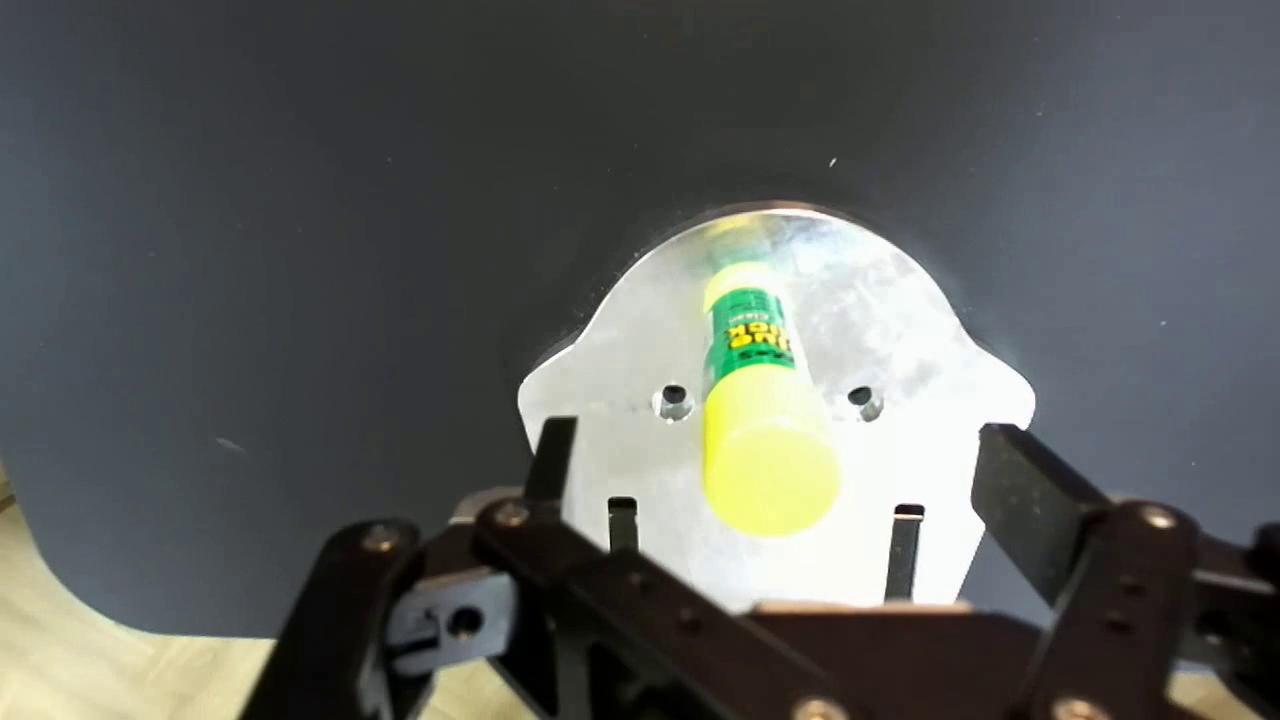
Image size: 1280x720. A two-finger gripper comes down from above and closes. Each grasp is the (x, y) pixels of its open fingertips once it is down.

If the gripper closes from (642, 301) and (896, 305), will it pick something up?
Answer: No

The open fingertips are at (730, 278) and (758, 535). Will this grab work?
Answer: Yes

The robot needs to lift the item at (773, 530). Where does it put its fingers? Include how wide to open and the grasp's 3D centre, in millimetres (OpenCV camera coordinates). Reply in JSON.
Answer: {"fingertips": [[660, 426], [867, 399]], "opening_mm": 52, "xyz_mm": [30, 13, 184]}

